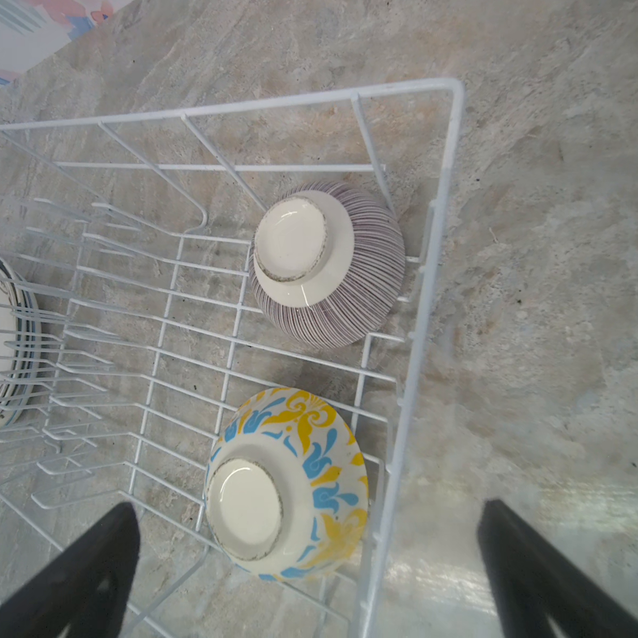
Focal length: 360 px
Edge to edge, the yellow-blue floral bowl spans 101 millimetres.
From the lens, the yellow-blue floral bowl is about 206 millimetres away.
